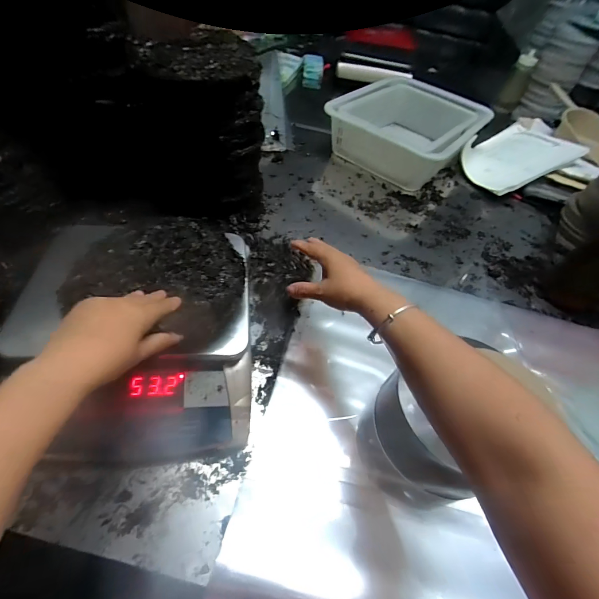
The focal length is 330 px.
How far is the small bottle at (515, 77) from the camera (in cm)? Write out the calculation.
Endpoints: (534, 50), (500, 112)
Real size ≈ 26.6 cm
Size in pixels = √((534 − 500)² + (112 − 50)²) = 71 px
Depth = focal length × real size ÷ size in pixels = 330 × 26.6 ÷ 71 = 123.6 cm
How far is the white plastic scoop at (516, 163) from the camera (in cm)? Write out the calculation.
Endpoints: (472, 184), (576, 144)
Real size ≈ 32.9 cm
Size in pixels = √((576 − 472)² + (184 − 144)²) = 111 px
Depth = focal length × real size ÷ size in pixels = 330 × 32.9 ÷ 111 = 97.8 cm
